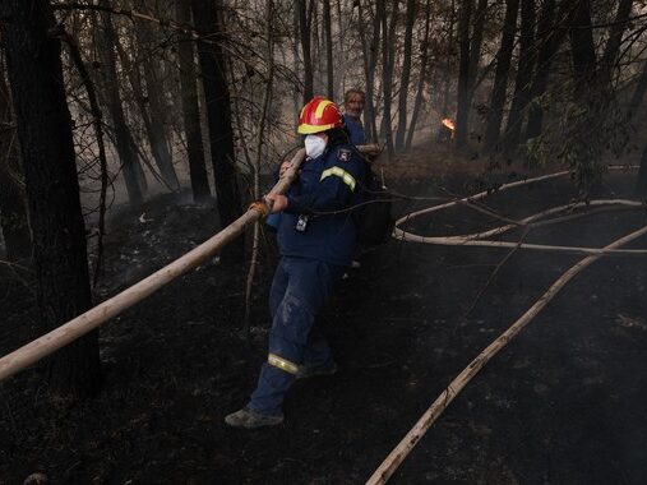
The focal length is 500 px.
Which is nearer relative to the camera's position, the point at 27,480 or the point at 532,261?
the point at 27,480

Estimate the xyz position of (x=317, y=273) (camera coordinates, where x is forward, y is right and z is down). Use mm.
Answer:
(3622, -49, 228)

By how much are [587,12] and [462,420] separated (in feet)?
16.2

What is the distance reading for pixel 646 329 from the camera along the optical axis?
4204 millimetres

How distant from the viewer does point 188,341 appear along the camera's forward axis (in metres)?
4.61

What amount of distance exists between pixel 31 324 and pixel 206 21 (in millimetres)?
3600

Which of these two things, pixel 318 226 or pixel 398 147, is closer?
pixel 318 226

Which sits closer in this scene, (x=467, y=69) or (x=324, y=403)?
(x=324, y=403)

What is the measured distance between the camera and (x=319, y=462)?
10.6ft

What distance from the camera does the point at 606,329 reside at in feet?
13.9

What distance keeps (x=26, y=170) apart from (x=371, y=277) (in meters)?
3.60

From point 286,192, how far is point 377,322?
5.84 feet

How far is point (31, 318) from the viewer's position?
17.1ft

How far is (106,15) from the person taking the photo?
8580 mm

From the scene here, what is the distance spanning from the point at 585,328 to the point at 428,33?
39.4 feet

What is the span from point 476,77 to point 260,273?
1117cm

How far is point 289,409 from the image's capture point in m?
3.74

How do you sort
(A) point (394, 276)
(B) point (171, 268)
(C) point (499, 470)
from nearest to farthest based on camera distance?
(B) point (171, 268)
(C) point (499, 470)
(A) point (394, 276)

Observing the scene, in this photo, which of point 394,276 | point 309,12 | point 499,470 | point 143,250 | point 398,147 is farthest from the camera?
point 398,147

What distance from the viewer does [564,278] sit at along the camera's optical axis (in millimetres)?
4887

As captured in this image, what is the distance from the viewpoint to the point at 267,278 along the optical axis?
18.8 ft

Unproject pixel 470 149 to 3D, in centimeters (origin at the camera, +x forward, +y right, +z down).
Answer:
(1185, 345, -218)

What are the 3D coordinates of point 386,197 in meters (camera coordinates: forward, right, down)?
(3.97, 0.49, -0.36)
